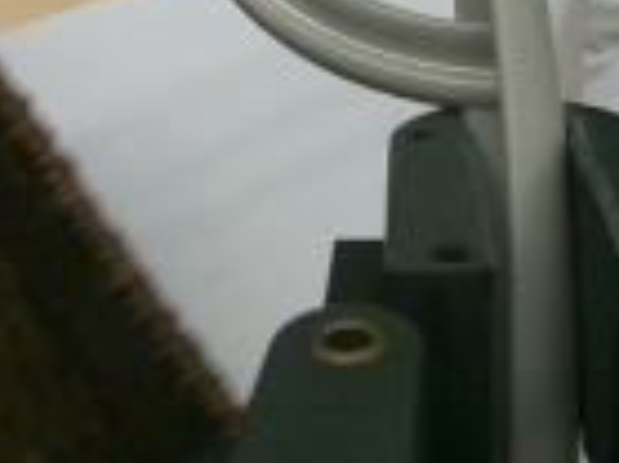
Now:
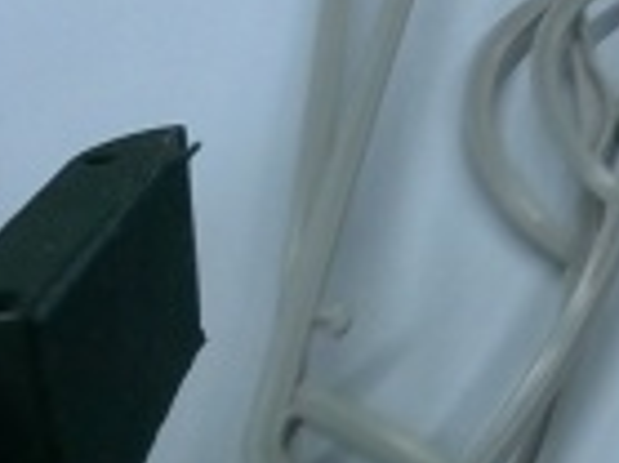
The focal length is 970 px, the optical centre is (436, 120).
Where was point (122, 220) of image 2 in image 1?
on the gripper
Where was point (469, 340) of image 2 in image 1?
out of view
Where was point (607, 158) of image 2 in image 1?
out of view
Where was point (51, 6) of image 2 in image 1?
[304, 99]
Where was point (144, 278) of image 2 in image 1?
on the gripper
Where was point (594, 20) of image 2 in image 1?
out of view
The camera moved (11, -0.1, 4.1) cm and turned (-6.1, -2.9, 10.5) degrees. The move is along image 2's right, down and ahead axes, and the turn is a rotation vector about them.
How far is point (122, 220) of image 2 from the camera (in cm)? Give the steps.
Match in image 1: it moves with the camera, so can't triangulate
Estimated depth ≈ 8.2 cm
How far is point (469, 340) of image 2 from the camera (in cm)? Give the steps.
Match in image 1: out of view, so can't triangulate
Estimated depth ≈ 29.1 cm
